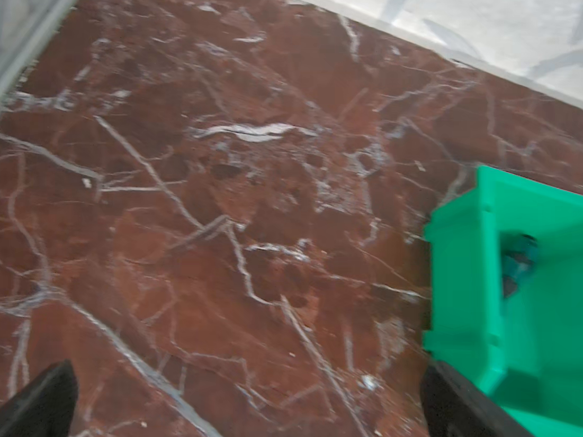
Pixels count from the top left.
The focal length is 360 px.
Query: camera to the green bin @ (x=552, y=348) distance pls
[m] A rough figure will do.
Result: 0.30
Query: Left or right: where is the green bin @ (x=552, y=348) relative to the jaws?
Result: right
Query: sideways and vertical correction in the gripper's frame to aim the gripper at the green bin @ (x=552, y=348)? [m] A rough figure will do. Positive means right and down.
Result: (0.26, 0.16)
